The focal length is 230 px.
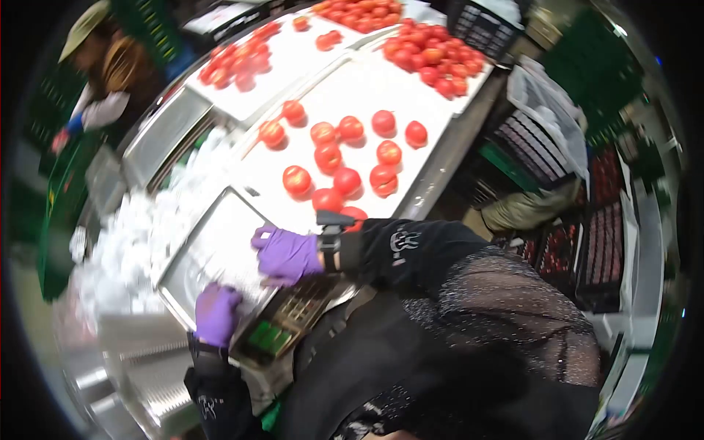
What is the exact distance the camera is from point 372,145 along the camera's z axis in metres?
0.598

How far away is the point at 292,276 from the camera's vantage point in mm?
344

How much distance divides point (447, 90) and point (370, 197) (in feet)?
1.623

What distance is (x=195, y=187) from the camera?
0.488 meters

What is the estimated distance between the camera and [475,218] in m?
1.444

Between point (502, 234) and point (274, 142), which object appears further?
point (502, 234)

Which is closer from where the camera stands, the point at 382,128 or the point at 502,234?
the point at 382,128

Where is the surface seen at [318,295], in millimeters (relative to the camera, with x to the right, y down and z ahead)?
(-76, 167, 486)

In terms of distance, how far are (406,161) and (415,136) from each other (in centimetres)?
7.4

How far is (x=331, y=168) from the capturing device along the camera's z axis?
51.8 centimetres

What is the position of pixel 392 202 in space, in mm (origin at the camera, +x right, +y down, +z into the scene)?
(97, -45, 535)

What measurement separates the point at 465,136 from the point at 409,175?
0.310 m

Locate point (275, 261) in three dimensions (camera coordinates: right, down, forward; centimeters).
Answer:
(-12.2, 6.3, 34.0)

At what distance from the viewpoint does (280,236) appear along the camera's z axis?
1.139ft

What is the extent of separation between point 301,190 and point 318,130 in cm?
16.5

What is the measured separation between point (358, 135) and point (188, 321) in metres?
0.607

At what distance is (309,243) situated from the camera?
0.353m

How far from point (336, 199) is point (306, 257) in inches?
7.68

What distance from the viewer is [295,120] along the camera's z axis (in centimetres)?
55.0

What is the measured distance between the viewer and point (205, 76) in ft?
1.730
